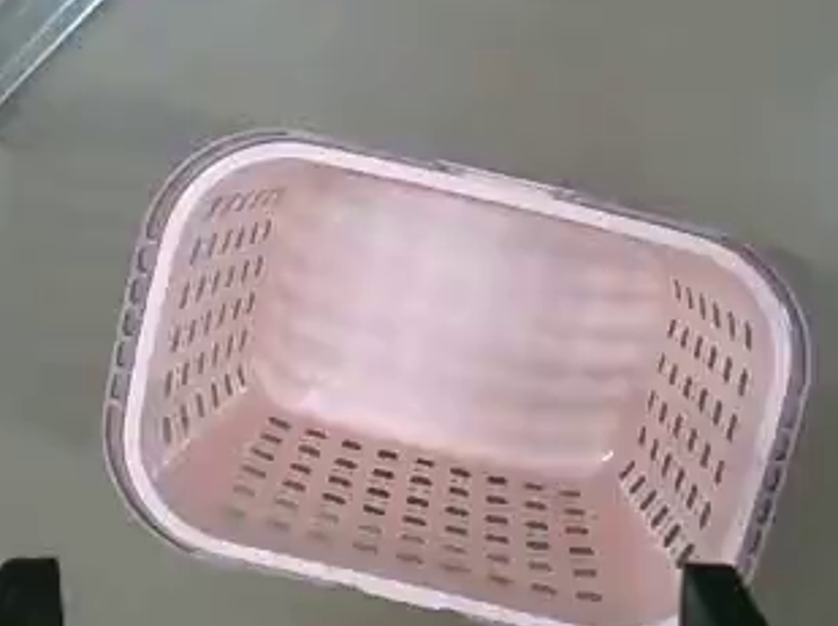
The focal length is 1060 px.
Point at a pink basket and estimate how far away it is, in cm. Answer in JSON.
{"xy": [478, 397], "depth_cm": 63.7}
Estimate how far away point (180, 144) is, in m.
0.63
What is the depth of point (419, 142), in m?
0.63
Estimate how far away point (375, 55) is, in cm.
62.3
